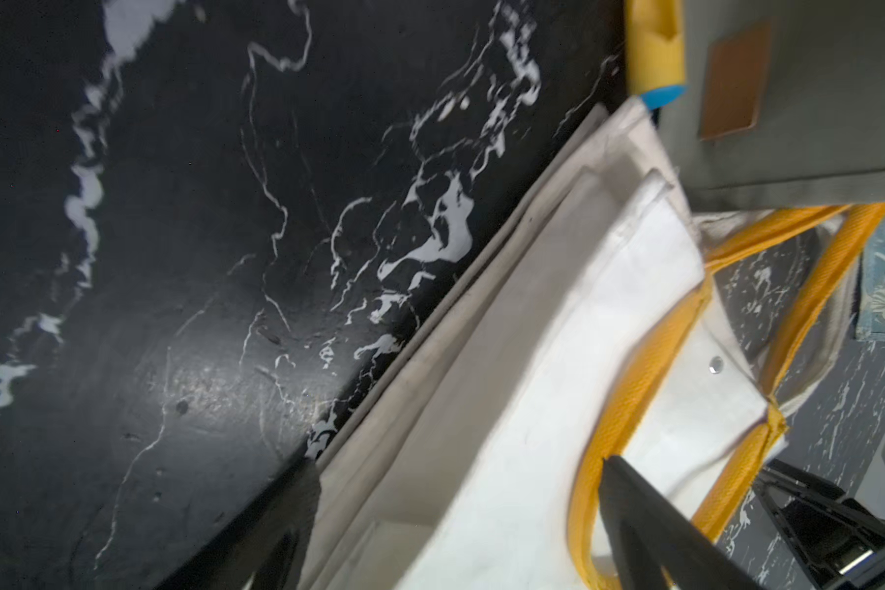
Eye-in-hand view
Straight-line distance, gripper fingertips to the yellow webbing near (784,224) (centimetres)? Round it. Leave out the unit. 24
